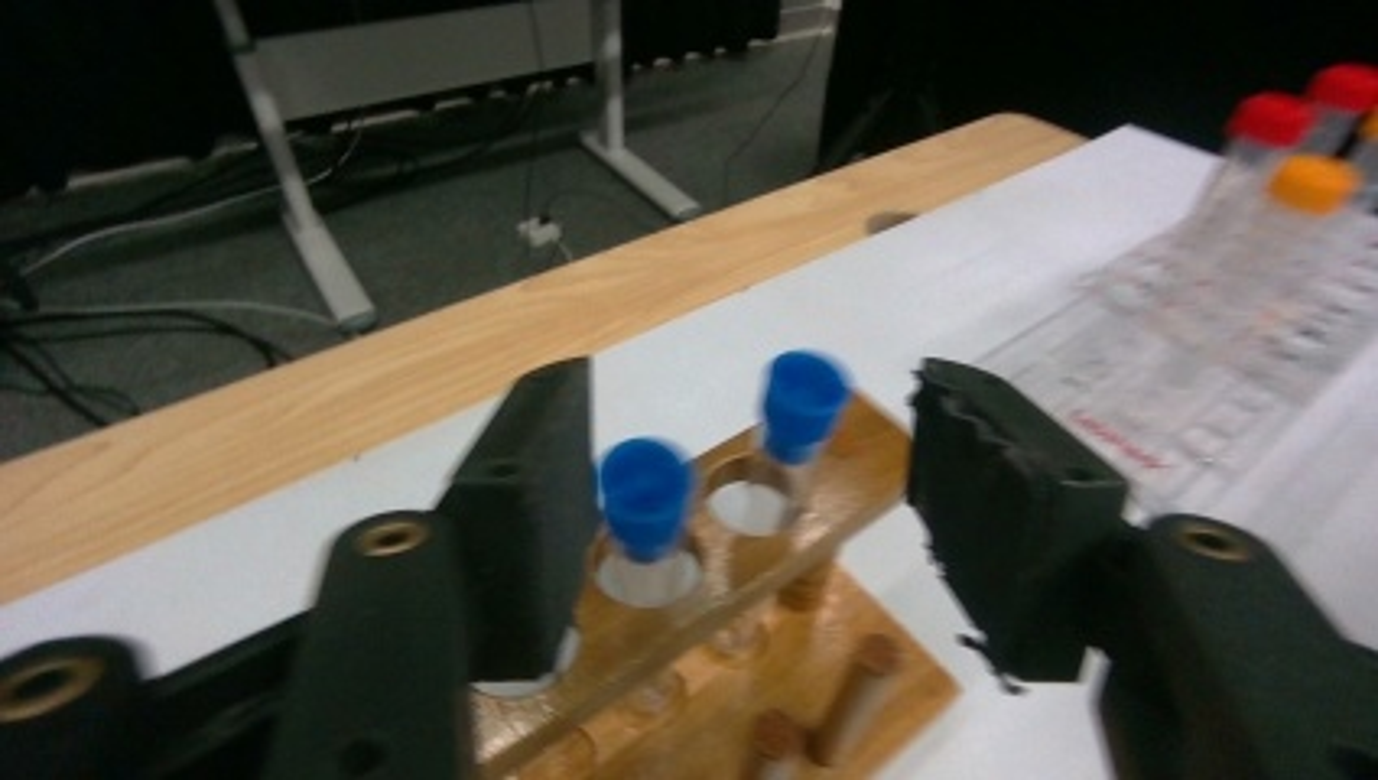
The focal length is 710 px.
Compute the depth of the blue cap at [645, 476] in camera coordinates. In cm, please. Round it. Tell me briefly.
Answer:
12 centimeters from the camera.
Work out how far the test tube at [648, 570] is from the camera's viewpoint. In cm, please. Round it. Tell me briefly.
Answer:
Its depth is about 13 centimeters.
